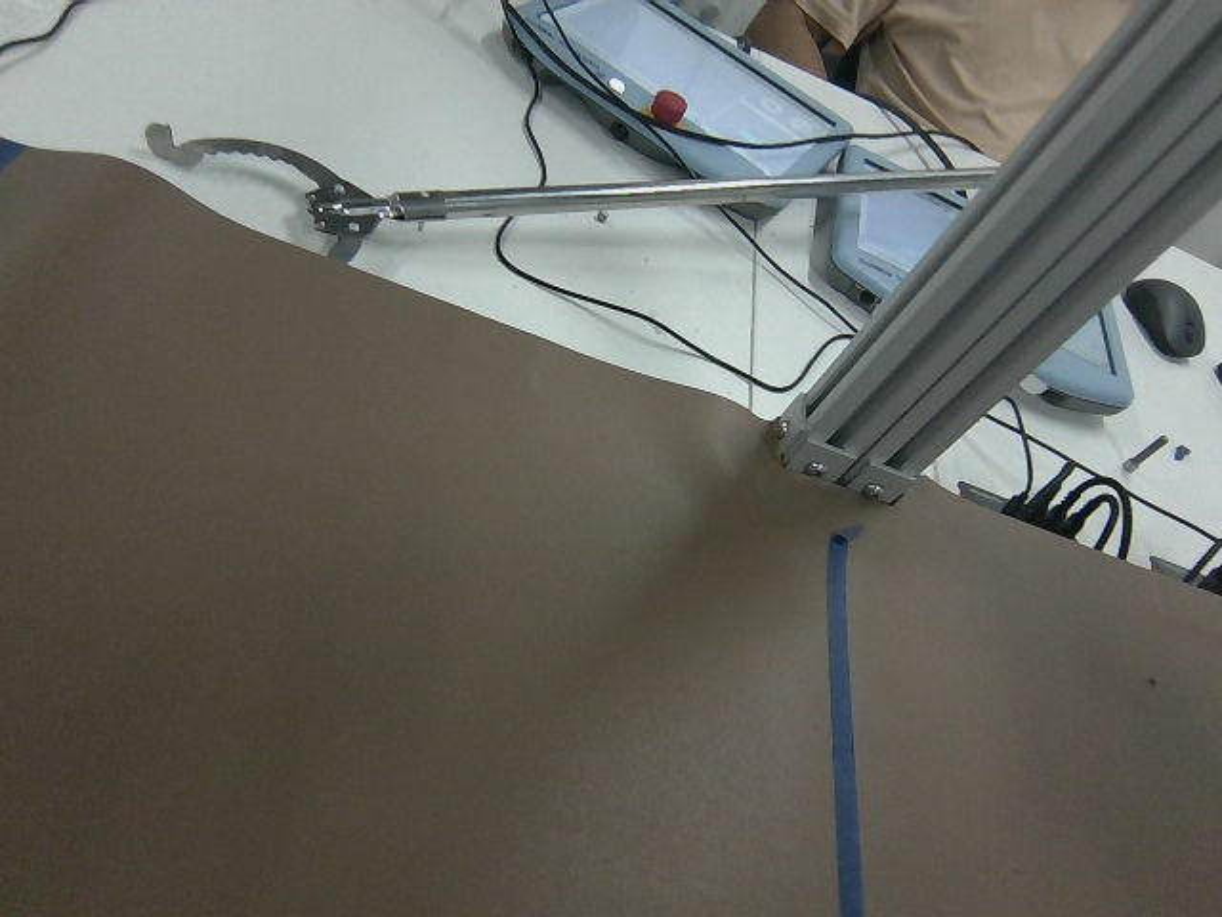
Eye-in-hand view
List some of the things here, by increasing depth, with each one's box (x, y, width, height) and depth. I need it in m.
silver aluminum extrusion post: [781, 0, 441, 502]; 0.298 m
blue tape strip: [827, 527, 38, 390]; 0.340 m
black computer mouse: [1123, 279, 82, 78]; 0.924 m

